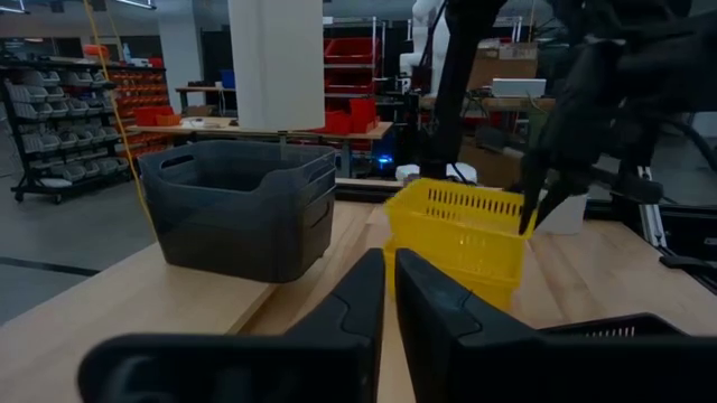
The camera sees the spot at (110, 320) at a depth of 0.34m.
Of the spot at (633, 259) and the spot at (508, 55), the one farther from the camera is the spot at (508, 55).
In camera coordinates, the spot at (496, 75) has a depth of 2.28m.
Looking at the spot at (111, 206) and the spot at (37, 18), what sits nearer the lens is the spot at (111, 206).
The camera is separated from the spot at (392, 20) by 3.43m.
